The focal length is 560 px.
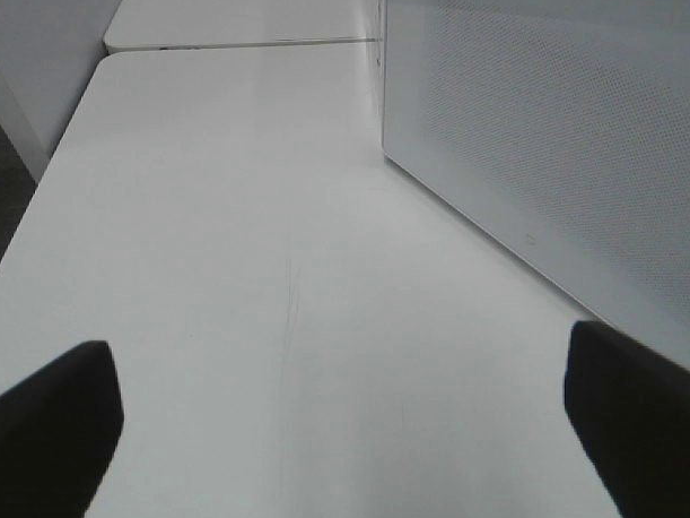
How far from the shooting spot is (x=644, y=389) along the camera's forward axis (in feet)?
0.31

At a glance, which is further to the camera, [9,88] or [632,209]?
[9,88]

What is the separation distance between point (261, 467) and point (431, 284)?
186 mm

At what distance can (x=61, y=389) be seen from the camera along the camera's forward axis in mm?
100

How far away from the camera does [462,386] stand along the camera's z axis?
39.1cm

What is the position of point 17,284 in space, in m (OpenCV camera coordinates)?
(-0.271, 0.021, 0.468)

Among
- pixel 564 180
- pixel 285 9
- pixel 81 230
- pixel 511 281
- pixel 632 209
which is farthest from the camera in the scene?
pixel 285 9

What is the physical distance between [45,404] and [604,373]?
0.327 ft

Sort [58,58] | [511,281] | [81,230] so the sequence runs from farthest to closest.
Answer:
[58,58], [81,230], [511,281]

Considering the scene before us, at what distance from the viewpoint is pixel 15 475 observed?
3.43 inches

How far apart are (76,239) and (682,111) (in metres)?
0.47

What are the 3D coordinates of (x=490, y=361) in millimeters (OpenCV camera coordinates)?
(104, 73, 402)

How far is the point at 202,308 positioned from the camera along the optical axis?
1.453 ft

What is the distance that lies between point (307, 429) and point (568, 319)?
20.8 centimetres

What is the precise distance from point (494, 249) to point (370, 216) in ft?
0.36

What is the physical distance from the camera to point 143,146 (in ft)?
1.89

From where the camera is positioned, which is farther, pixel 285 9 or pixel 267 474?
pixel 285 9

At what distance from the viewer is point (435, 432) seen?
14.62 inches

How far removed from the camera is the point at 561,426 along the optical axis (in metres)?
0.37

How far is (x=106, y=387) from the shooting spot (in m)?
0.12

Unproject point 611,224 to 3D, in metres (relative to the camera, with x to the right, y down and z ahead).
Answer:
(0.167, -0.022, 0.352)

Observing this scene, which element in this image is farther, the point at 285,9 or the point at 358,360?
the point at 285,9

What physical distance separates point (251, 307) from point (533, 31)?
27.8 centimetres
